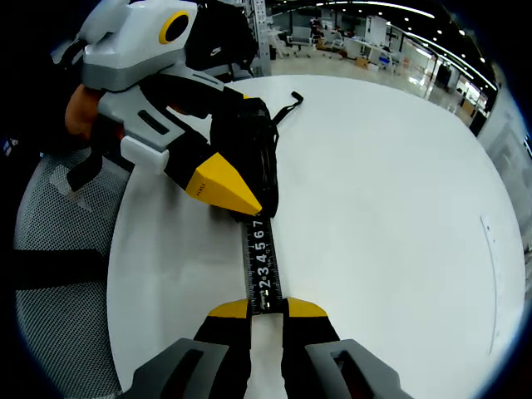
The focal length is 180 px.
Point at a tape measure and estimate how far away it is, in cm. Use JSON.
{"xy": [264, 295], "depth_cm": 10.9}
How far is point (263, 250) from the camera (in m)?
0.123
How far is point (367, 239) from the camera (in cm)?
14.3
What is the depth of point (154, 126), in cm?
8.6
